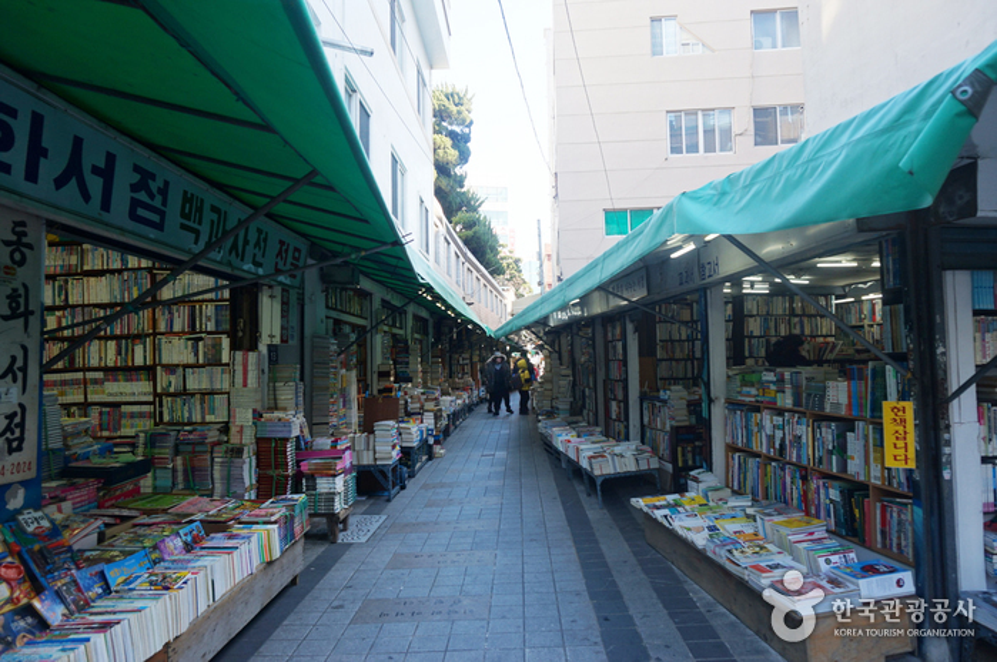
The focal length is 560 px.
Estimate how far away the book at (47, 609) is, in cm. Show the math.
Edges: (40, 593), (61, 620)
True span ~ 15.8 cm
Span in the image = sqrt((61 - 40)**2 + (620 - 593)**2) = 34 px
Depth = focal length * true span / span in the image = 560 * 15.8 / 34 = 260.2 cm
